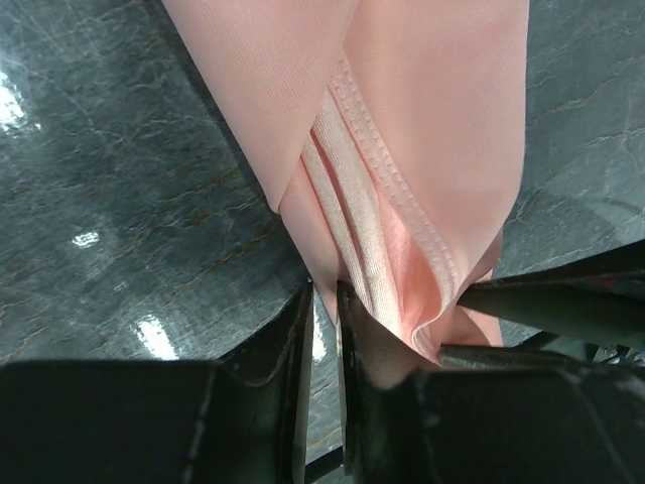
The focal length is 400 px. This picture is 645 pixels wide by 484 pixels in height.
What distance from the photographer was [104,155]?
9.7 cm

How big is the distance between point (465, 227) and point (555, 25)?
7.9 centimetres

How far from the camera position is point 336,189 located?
0.412 ft

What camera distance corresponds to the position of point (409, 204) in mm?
136

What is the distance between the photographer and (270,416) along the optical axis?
0.177 feet

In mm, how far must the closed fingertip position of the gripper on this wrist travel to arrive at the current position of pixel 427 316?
41

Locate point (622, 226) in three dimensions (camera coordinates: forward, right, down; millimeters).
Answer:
(248, 186, -11)

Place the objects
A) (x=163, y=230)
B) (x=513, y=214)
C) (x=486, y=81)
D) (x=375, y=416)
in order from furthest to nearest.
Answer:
(x=513, y=214), (x=486, y=81), (x=163, y=230), (x=375, y=416)

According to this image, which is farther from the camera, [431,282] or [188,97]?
[431,282]

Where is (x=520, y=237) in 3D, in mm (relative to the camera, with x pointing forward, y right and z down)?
(201, 98, -3)

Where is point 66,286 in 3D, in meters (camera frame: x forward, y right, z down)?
(0.110, -0.073, 0.012)

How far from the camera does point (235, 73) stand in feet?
0.316

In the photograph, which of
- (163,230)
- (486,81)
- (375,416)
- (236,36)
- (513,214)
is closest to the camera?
(375,416)

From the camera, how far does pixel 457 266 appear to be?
0.481ft

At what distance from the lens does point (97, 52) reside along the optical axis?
0.086 meters

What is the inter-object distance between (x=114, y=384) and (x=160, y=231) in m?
0.087

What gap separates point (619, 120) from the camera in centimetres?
18.7

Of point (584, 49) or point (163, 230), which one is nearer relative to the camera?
point (163, 230)

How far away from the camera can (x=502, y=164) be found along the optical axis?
158 millimetres

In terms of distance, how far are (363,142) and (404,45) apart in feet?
0.096

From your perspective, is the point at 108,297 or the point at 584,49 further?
the point at 584,49

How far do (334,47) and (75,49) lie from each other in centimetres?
6.0

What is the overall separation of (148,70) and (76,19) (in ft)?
0.052

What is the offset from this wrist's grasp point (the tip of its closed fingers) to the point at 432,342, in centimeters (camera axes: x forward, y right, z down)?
(0.9, 4.4, 2.1)

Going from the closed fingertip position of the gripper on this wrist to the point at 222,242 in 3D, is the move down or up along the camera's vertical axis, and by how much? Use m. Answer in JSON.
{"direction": "up", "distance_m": 0.019}

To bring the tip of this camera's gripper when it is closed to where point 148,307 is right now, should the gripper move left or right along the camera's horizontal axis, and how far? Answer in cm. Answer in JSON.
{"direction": "left", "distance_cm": 5.5}
